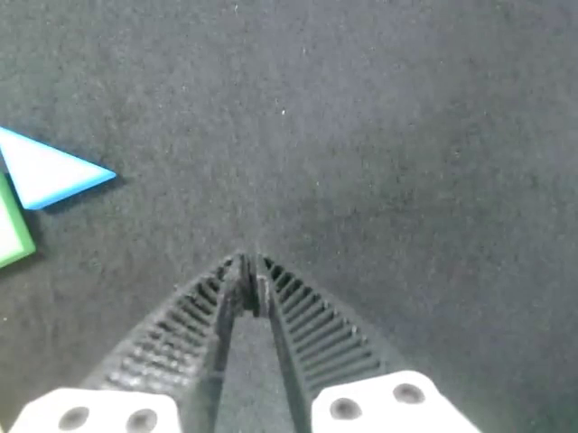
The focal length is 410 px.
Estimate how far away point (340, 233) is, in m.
0.16
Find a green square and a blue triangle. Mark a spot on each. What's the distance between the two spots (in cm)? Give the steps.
Green square: at (16, 244), depth ≈ 15.3 cm
Blue triangle: at (47, 175), depth ≈ 15.5 cm
Gap across the image ≈ 2.8 cm
Depth gap = 15.5 - 15.3 = 0.2 cm
Straight-line distance = sqrt(gap across the image^2 + depth gap^2) = sqrt(2.8^2 + 0.2^2) = 2.8 cm
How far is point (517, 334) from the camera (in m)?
0.15
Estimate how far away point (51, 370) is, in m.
0.16
